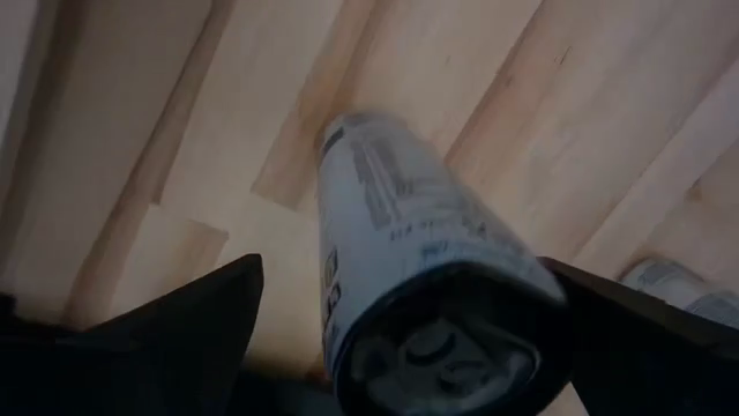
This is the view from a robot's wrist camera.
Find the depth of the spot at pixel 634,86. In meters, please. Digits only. 0.233
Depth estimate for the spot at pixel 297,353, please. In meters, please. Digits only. 0.269
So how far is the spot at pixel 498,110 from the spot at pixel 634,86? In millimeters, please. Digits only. 92
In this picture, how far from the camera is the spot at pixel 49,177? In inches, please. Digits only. 7.5
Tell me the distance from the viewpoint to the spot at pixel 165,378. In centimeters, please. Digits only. 6.0
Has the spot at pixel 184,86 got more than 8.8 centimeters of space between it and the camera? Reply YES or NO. YES
